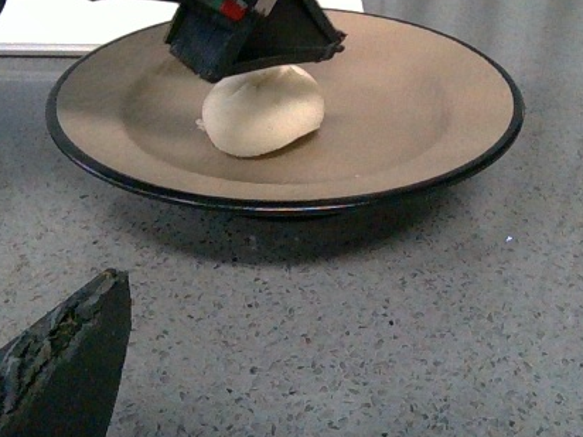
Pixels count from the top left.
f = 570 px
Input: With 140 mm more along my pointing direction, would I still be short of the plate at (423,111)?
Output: Yes
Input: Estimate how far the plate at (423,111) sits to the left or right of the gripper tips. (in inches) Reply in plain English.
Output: The lateral move that lines the hand up with the plate at (423,111) is 2.2 in right.
